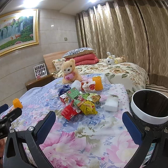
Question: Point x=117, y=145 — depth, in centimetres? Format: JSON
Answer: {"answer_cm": 14.6}

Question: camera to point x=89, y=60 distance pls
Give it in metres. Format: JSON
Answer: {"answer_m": 1.311}

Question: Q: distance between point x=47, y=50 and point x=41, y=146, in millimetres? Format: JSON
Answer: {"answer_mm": 1860}

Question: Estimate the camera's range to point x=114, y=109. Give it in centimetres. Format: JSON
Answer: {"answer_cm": 26.4}

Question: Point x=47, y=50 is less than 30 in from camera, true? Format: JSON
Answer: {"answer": false}

